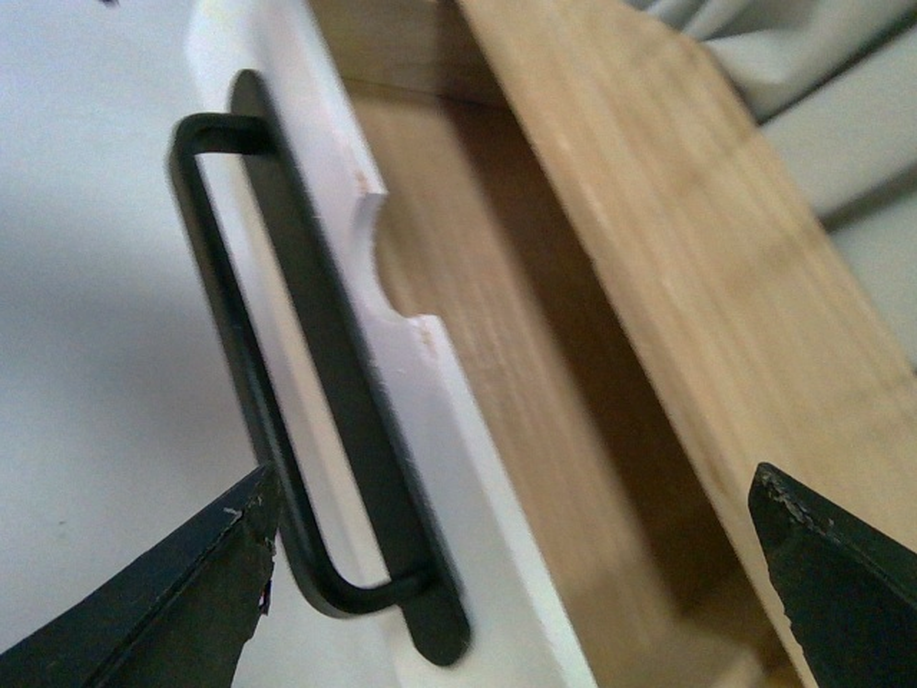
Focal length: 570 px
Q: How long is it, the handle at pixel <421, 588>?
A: 16.0 cm
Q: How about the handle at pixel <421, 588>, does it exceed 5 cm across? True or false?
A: false
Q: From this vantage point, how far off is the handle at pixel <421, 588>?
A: 15.2 cm
